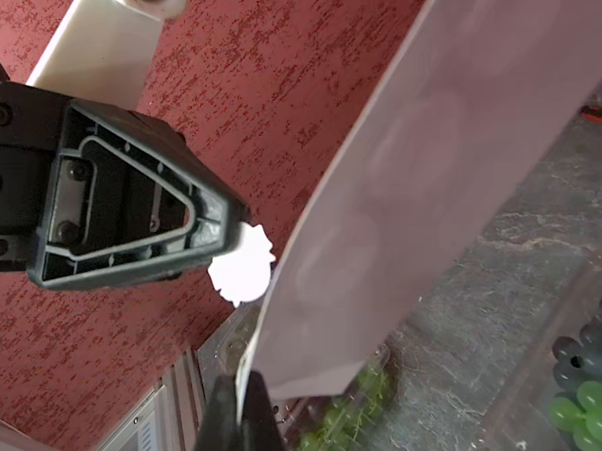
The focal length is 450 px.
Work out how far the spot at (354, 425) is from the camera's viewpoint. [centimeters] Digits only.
49

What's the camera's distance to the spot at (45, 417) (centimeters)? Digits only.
76

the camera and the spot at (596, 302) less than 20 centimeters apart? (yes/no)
No

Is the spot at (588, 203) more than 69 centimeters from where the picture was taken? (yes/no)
No

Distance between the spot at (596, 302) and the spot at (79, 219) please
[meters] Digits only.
0.37

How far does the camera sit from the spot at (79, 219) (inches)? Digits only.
6

